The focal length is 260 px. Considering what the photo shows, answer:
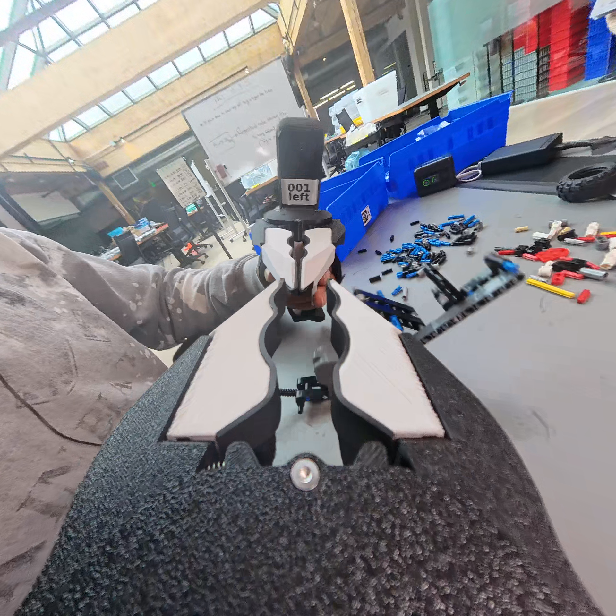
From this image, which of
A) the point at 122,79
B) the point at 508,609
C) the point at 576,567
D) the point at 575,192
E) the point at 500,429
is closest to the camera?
the point at 508,609

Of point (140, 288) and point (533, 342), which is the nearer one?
point (533, 342)

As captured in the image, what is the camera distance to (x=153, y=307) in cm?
40.6

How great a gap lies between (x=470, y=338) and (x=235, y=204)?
3.888 meters

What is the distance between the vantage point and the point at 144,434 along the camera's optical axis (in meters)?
0.062

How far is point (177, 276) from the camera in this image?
43.1 cm

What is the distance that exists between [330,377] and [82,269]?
1.168 feet

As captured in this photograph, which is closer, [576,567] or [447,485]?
[447,485]

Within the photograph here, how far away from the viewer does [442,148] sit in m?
0.572

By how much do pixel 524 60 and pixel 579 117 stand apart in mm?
2167

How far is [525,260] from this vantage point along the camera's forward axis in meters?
0.280

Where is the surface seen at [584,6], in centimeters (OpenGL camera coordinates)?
(320.8, 349.9, -300.3)

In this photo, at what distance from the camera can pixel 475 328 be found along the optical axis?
0.239 m

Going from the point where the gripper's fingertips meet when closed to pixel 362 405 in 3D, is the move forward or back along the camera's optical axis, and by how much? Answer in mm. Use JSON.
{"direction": "back", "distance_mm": 83}

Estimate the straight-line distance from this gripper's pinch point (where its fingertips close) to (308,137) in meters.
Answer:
0.166

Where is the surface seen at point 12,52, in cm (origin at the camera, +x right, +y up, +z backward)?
(-410.6, 354.9, -358.9)

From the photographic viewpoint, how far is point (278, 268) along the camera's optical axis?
0.614 ft

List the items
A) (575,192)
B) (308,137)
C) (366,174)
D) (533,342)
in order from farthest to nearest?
(366,174)
(575,192)
(308,137)
(533,342)

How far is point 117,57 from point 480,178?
5864 millimetres

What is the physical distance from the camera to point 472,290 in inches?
5.80

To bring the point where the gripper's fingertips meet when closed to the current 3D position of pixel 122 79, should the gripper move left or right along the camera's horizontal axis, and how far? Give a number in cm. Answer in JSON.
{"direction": "left", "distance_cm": 288.9}

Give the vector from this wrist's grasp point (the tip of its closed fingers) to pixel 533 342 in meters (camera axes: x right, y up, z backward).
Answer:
(0.178, -0.041, -0.052)

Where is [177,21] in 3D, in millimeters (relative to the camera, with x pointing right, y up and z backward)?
(-1948, 4291, -3869)

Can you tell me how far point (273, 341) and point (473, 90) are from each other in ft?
21.274

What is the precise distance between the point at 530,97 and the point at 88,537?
589.2 cm

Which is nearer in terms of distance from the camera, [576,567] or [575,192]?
[576,567]

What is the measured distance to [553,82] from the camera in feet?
11.660
